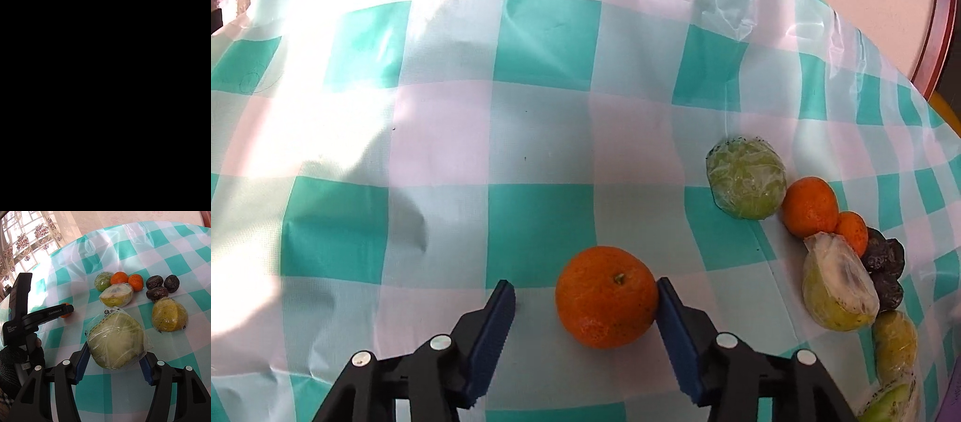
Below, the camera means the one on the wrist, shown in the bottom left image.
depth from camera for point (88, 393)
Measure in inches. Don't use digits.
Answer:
Four inches.
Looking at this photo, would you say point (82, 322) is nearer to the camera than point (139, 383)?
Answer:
No.
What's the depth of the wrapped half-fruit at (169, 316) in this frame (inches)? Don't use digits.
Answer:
Four inches.
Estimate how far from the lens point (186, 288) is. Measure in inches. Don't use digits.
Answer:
Six inches.
